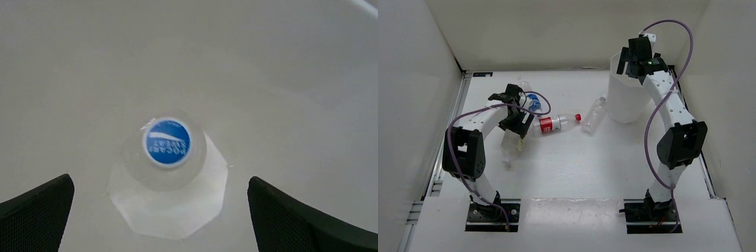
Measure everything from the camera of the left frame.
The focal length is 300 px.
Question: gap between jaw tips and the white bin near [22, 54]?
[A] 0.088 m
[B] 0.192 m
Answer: [A] 0.088 m

